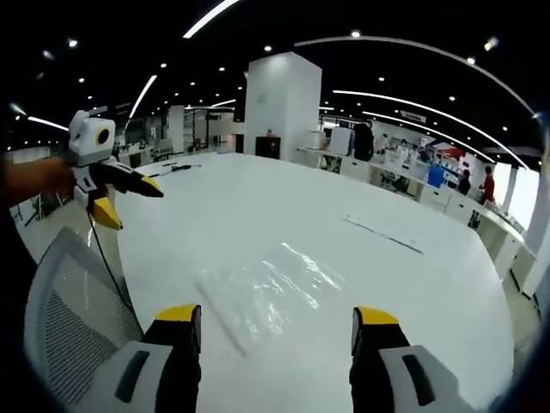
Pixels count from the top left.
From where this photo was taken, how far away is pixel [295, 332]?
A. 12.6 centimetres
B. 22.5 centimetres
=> B
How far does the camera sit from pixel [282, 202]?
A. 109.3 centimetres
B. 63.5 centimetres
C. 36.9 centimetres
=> B
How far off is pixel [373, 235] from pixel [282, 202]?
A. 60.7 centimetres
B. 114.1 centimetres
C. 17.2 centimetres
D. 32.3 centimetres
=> D
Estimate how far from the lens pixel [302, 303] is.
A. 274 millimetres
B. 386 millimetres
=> A
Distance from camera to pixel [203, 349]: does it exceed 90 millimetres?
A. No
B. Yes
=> B
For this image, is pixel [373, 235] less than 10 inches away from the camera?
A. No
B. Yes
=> A
